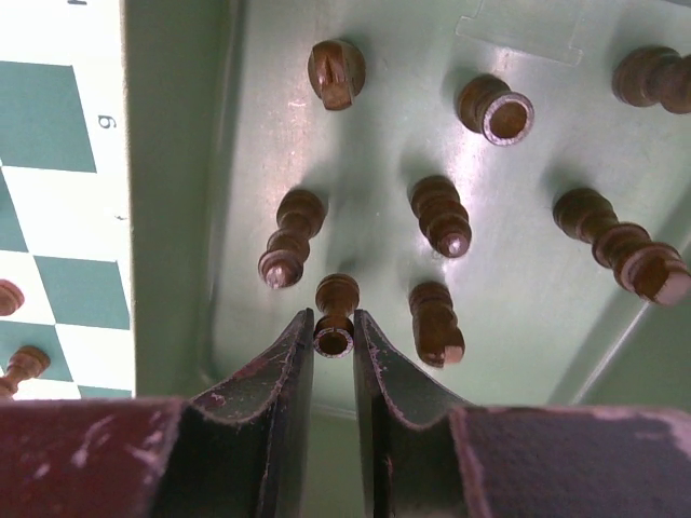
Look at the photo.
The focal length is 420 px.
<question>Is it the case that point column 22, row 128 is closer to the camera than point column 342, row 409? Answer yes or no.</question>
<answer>yes</answer>
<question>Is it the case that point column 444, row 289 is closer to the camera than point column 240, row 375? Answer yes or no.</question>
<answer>no</answer>
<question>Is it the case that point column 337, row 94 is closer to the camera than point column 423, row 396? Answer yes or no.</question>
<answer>no</answer>
